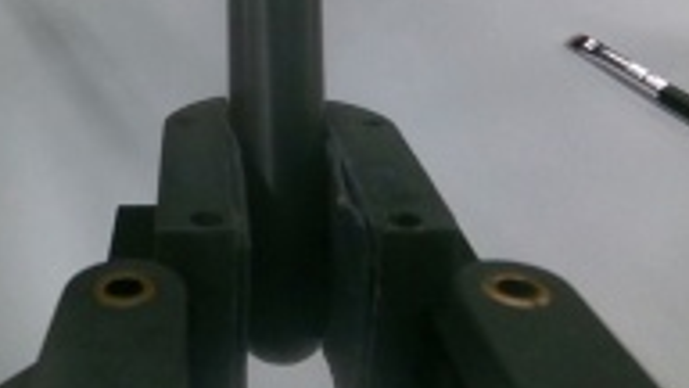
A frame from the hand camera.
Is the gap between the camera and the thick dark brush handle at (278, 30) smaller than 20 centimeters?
yes
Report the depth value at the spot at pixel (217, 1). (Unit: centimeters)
Around 29.9 centimeters.
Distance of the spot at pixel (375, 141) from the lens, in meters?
0.088 meters or so.
